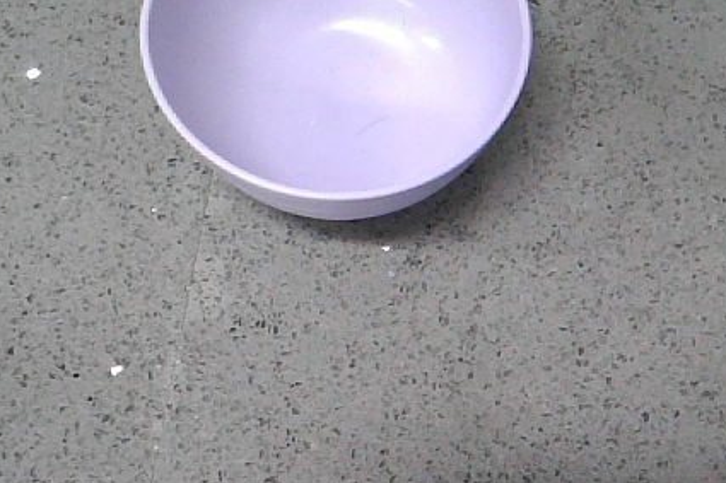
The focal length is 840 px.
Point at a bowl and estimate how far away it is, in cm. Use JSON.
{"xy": [339, 94], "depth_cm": 34.0}
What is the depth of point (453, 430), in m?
0.306
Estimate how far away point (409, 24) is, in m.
0.337
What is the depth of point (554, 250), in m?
0.329
